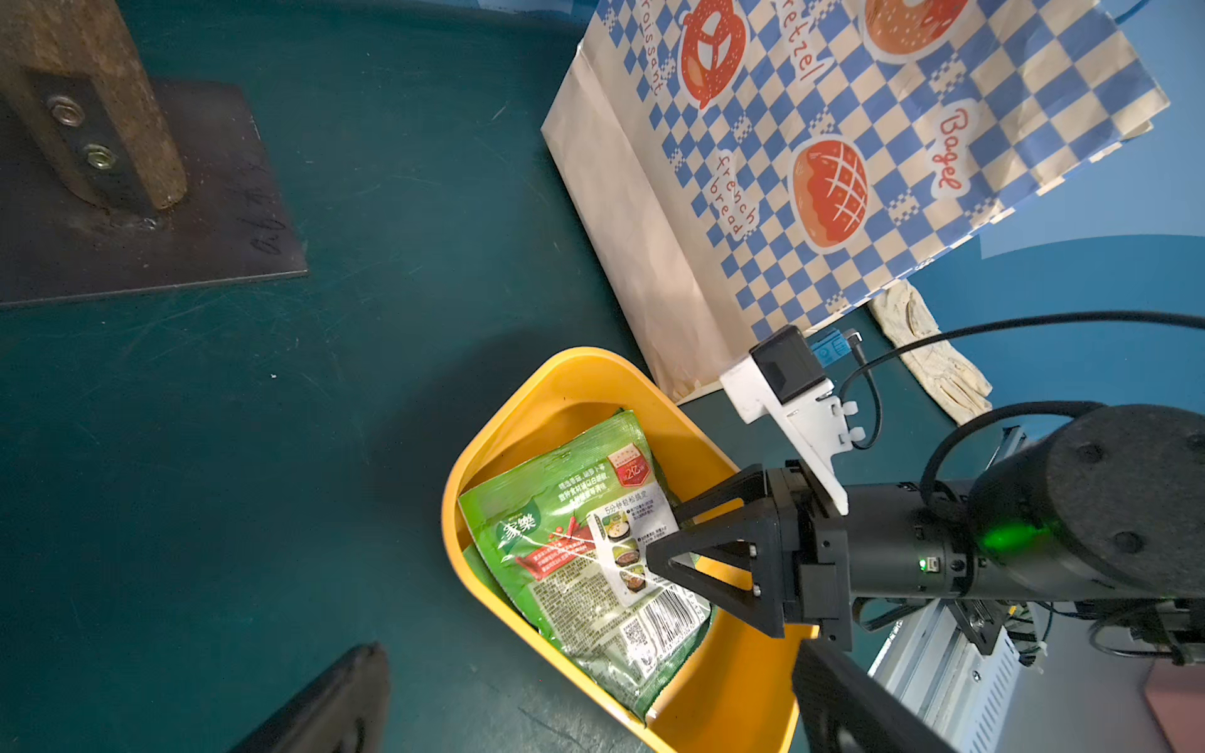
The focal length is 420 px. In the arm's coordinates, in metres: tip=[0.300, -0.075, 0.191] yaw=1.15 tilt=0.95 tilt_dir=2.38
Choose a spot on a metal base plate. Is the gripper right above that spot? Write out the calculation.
Metal base plate: at (119, 252)
Where the gripper would land: (467, 607)
Error right in the picture ≈ -0.204 m
Error up in the picture ≈ 0.166 m
Picture right, in the arm's axes = (cos(yaw), sin(yaw)) = (cos(1.15), sin(1.15)) = (0.408, 0.913)
Picture up, in the arm's axes = (-sin(yaw), cos(yaw)) = (-0.913, 0.408)
Move = error right * picture right + error up * picture up = -0.204 * (0.408, 0.913) + 0.166 * (-0.913, 0.408) = (-0.235, -0.119) m
Goal = tip + move = (0.300, -0.075) + (-0.235, -0.119) = (0.065, -0.194) m
Distance to move = sqrt((-0.235)^2 + (-0.119)^2) = 0.263 m
Lined up (within 0.02 m)? 0.263 >= 0.02, so no
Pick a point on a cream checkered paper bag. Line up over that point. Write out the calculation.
Cream checkered paper bag: at (784, 145)
Where the gripper would land: (467, 607)
Error right in the picture ≈ 0.128 m
Error up in the picture ≈ 0.231 m
Picture right, in the arm's axes = (cos(yaw), sin(yaw)) = (cos(1.15), sin(1.15)) = (0.408, 0.913)
Picture up, in the arm's axes = (-sin(yaw), cos(yaw)) = (-0.913, 0.408)
Move = error right * picture right + error up * picture up = 0.128 * (0.408, 0.913) + 0.231 * (-0.913, 0.408) = (-0.159, 0.211) m
Goal = tip + move = (0.300, -0.075) + (-0.159, 0.211) = (0.141, 0.136) m
Distance to move = sqrt((-0.159)^2 + 0.211^2) = 0.264 m
Lined up to begin with (within 0.02 m)? 0.264 >= 0.02, so no
